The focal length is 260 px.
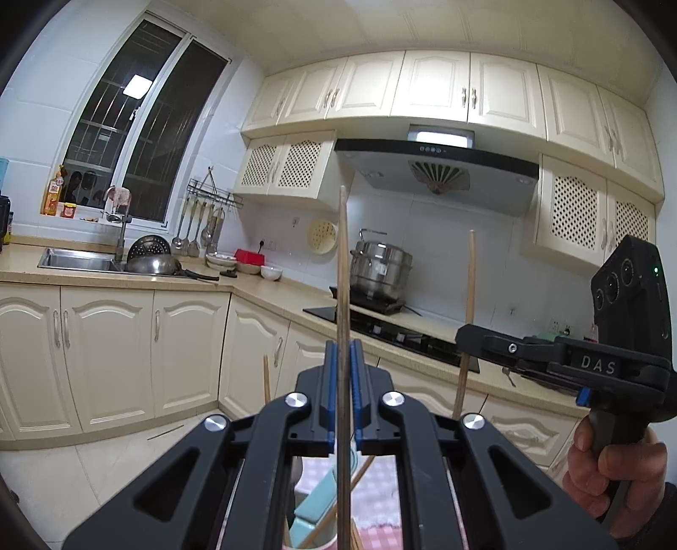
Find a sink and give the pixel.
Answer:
[80, 259]

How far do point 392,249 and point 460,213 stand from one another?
52.9 cm

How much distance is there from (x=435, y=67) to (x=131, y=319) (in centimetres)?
181.4

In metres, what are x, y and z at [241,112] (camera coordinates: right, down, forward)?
(-0.719, -1.233, 1.485)

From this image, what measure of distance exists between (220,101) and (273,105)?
38.0 centimetres

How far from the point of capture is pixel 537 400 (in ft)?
2.014

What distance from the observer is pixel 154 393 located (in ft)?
3.007

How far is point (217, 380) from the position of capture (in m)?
1.280

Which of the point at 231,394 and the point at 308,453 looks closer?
the point at 308,453

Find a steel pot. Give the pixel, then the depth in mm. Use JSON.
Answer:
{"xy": [381, 266], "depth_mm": 1111}

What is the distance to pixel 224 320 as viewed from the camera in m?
1.237

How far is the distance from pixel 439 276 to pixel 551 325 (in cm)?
71.5

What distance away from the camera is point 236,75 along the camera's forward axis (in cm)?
129.3

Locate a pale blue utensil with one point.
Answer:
[314, 507]

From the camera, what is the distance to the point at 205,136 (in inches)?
52.71

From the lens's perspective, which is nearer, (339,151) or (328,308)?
(339,151)

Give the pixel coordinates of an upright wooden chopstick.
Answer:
(343, 262)

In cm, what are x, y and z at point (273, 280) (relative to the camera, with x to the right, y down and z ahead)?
(-46.8, -2.1, 177.9)

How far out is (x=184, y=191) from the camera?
53.78 inches

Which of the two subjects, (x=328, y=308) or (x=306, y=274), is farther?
(x=306, y=274)

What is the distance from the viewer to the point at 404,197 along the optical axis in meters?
1.453
